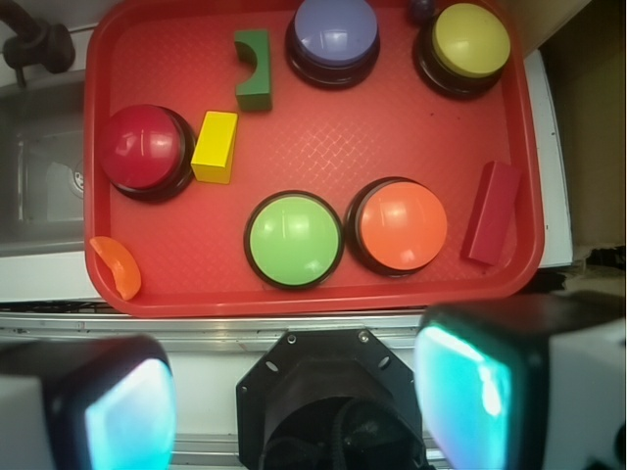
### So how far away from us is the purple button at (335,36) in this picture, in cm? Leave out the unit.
30.0

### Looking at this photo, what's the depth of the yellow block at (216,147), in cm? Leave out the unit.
30.9

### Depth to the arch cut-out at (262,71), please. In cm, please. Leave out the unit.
30.9

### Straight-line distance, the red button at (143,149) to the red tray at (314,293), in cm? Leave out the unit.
21.3

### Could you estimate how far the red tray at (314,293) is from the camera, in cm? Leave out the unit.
32.0

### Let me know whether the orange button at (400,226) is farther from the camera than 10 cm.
yes

